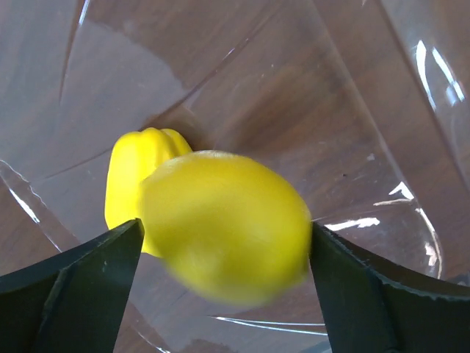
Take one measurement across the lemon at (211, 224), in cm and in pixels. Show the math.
Actual span ~ 8.0 cm
Edges: (140, 213), (311, 240)
Span in the image = sqrt((311 - 140)**2 + (240 - 213)**2) = 173 px
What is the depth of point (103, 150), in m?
0.25
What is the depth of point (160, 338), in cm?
33.0
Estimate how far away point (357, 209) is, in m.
0.24
